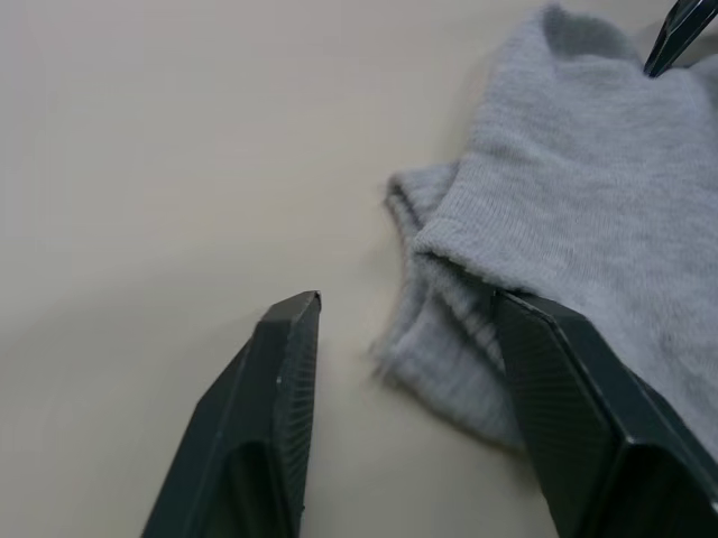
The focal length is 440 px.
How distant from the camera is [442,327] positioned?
0.311ft

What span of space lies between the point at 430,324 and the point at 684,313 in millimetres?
60

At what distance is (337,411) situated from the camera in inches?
3.70

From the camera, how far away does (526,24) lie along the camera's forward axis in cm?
15.3

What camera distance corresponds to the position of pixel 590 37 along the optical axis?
0.159 metres

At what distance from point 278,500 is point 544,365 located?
0.046 metres

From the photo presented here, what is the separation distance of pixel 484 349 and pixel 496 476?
0.025 m

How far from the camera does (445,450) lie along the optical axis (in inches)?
3.52

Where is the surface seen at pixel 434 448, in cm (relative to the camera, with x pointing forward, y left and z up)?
(8.9, -1.5, -3.7)

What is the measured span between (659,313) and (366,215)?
7.6 centimetres

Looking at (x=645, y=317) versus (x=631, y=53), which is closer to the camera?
(x=645, y=317)

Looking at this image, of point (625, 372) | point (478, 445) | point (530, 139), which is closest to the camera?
point (625, 372)

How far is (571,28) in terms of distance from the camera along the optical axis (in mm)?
157

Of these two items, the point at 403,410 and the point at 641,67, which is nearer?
the point at 403,410

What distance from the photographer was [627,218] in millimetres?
117

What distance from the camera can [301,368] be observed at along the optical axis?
7.7cm

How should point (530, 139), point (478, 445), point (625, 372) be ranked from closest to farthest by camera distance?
point (625, 372) → point (478, 445) → point (530, 139)

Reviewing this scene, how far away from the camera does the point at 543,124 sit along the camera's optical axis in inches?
5.06

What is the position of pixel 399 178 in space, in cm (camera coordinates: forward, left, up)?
(12.1, -1.1, 2.4)

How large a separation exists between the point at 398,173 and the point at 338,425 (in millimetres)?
68

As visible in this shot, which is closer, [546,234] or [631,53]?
[546,234]

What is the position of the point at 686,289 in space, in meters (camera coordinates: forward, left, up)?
(0.104, -0.078, -0.005)

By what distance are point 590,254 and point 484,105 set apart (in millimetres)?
51
